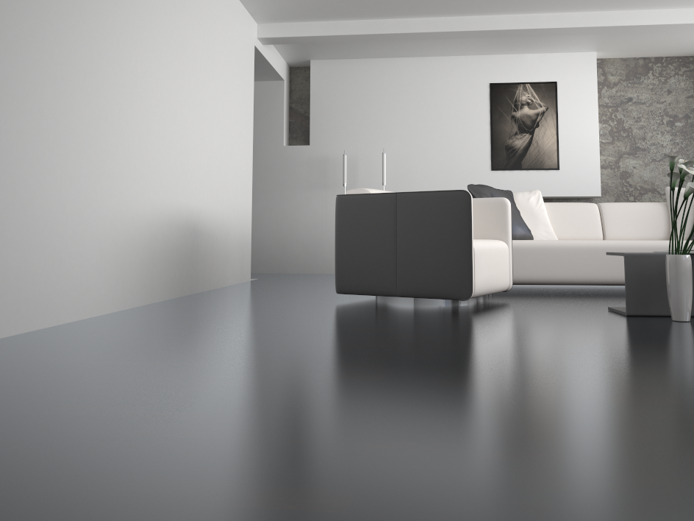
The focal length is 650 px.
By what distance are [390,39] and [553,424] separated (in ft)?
17.8

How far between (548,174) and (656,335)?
4787 millimetres

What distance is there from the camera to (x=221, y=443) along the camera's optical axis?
1.24 meters

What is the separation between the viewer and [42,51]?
2652 mm

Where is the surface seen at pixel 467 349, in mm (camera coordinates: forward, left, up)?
(2281, -413, -303)

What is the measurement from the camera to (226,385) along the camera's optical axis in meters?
1.72

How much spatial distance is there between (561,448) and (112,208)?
2735 mm

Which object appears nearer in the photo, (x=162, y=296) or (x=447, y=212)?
(x=447, y=212)

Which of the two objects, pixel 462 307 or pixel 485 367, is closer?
pixel 485 367

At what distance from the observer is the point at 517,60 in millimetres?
7158

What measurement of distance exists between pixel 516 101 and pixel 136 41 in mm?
4818

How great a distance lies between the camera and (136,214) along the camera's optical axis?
11.9ft

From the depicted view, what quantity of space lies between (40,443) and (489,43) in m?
6.49

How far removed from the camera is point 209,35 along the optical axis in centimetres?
475

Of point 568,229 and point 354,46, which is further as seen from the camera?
point 354,46

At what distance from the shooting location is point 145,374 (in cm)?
186

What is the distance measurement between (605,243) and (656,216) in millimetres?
887

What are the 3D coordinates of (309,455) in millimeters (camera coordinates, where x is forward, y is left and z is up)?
(1177, 65, -335)

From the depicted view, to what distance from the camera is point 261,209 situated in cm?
754

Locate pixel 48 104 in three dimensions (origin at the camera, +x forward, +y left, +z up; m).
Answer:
(2.72, 1.28, 0.67)

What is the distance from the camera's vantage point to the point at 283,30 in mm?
6112

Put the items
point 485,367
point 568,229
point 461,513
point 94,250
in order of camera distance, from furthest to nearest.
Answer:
point 568,229, point 94,250, point 485,367, point 461,513

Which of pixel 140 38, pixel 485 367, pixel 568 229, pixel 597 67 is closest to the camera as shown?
pixel 485 367
